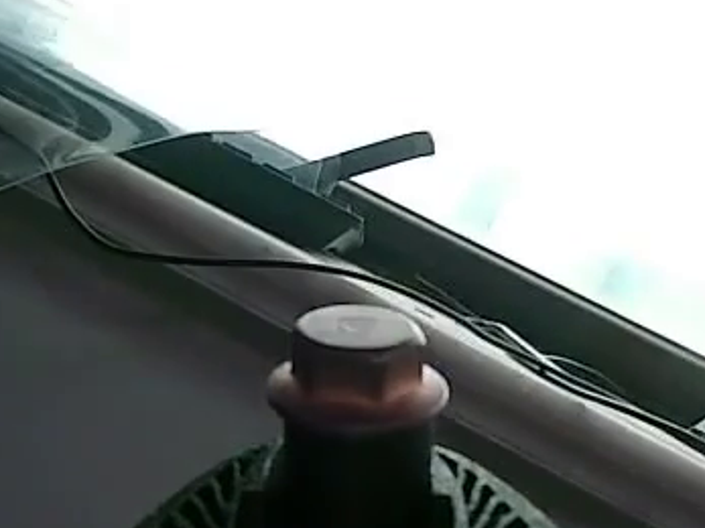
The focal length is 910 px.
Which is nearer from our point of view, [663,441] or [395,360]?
[395,360]

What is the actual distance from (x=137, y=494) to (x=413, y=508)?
0.422 meters

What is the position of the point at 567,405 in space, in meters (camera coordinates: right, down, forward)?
(0.112, 0.073, 0.467)

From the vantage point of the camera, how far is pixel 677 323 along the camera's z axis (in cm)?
61.4

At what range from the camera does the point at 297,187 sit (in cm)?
61.9

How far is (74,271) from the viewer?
54.6 centimetres

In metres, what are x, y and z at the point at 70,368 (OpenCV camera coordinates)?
(-0.161, 0.061, 0.535)

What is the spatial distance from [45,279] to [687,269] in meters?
0.408

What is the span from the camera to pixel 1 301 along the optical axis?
21.62 inches

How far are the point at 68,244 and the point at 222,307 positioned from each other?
0.099 meters

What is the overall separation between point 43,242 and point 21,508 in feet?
0.502

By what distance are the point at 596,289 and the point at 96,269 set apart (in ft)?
1.084

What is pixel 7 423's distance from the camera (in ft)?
1.753

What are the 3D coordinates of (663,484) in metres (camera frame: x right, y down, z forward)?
(0.157, 0.111, 0.449)

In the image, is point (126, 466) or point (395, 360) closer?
point (395, 360)

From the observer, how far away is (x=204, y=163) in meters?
0.631

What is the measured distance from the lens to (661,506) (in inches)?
17.66

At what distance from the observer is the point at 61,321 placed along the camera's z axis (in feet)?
1.777

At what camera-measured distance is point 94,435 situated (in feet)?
1.725

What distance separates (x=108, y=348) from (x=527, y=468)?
24.7cm
